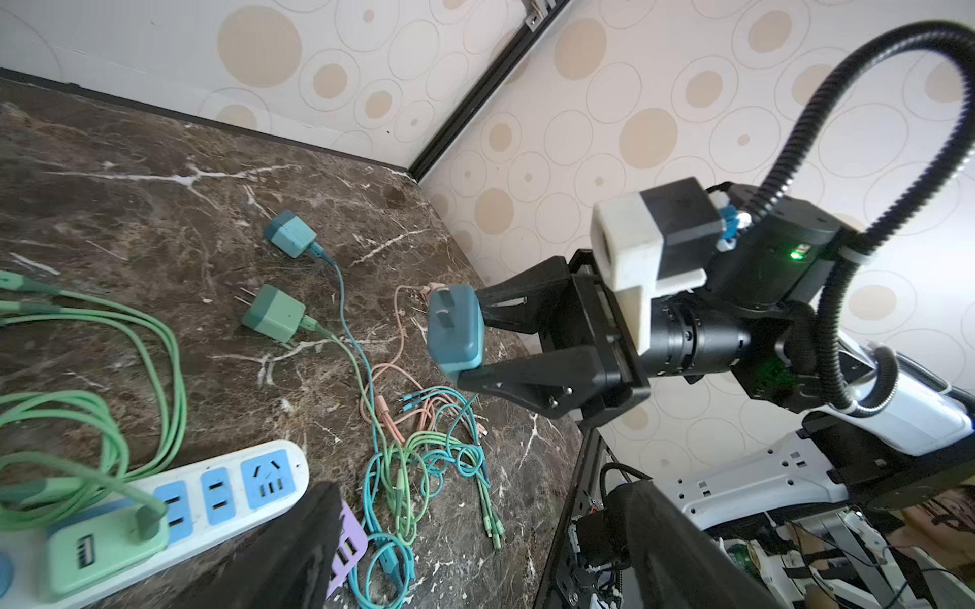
<question>Distance of the white power strip at pixel <231, 498> from the gripper fingertips in cm? No need to be exact. Return JSON.</question>
<answer>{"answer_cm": 24}</answer>
<question>Compute the up-down displacement of the purple power strip at pixel <353, 542> from the gripper's pointing axis in the gripper's frame. Measure in cm. No need to be exact. Return JSON. Positive means up.</question>
<answer>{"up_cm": -20}</answer>
<question>How much more must the gripper move forward for its fingers to be level with the purple power strip at pixel <353, 542> in cm? No need to be exact. Return JSON.</question>
<answer>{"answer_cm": 11}</answer>
